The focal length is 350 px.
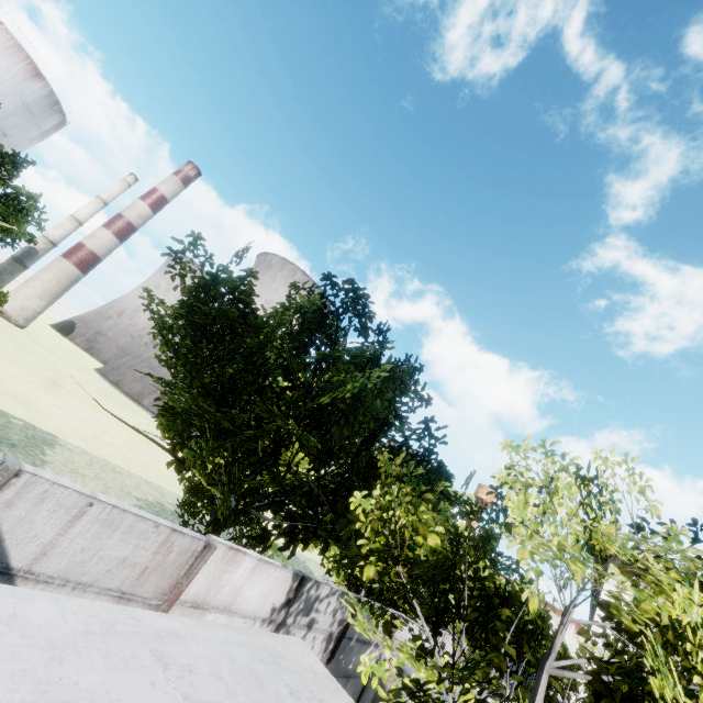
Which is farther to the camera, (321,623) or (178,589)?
(321,623)

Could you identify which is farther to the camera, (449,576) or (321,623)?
(321,623)

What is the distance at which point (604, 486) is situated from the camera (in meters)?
4.75

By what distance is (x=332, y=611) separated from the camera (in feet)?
27.6

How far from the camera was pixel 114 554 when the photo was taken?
438 cm

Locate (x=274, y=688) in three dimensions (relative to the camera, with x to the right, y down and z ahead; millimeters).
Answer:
(-760, 3306, 3451)

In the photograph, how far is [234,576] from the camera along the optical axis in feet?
19.7

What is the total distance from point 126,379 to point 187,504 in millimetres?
67710

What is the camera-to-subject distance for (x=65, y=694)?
2.02 metres

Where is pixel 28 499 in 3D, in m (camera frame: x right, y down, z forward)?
(-3.34, 1.53, 3.63)

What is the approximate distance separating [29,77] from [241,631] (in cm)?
9206

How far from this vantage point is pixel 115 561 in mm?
4406

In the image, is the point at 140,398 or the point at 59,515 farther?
the point at 140,398

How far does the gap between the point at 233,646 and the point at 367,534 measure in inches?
84.4

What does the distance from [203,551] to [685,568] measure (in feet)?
20.4

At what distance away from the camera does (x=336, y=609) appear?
27.9 ft

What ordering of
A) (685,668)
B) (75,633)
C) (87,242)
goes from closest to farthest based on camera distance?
1. (75,633)
2. (685,668)
3. (87,242)

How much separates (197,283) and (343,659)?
397 inches

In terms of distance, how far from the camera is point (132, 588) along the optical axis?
15.2ft

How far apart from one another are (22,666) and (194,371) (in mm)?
5393

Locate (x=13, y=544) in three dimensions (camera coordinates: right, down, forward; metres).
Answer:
(-3.49, 1.99, 3.64)

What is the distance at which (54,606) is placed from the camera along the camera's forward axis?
2561 millimetres

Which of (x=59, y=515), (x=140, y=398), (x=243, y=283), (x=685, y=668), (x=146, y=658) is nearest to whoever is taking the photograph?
(x=146, y=658)
